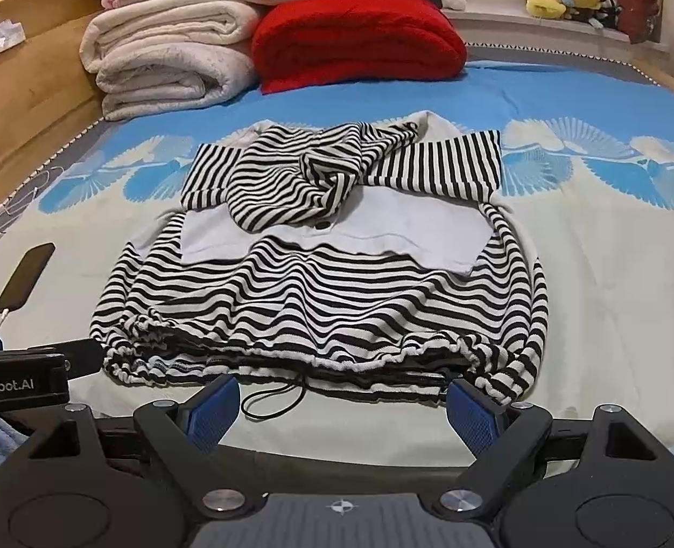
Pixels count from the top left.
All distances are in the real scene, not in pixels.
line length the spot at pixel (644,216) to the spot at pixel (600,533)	60.3 centimetres.
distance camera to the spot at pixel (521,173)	57.6 centimetres.
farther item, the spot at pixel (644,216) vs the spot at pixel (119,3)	The spot at pixel (119,3).
